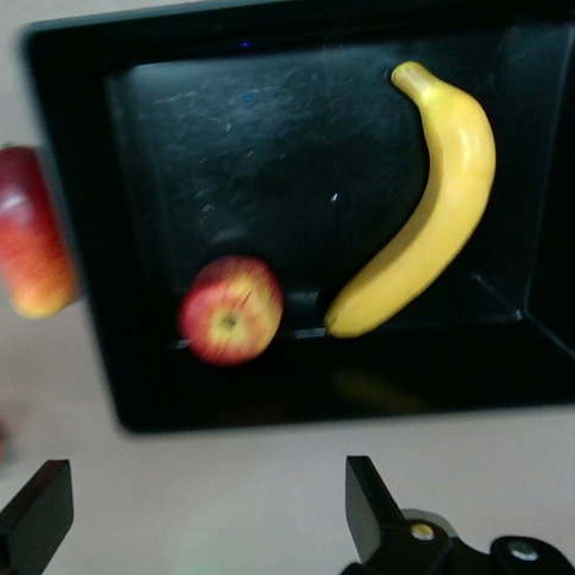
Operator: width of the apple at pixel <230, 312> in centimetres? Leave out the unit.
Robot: 6.4
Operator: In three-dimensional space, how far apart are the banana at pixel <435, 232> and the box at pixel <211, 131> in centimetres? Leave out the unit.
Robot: 16.4
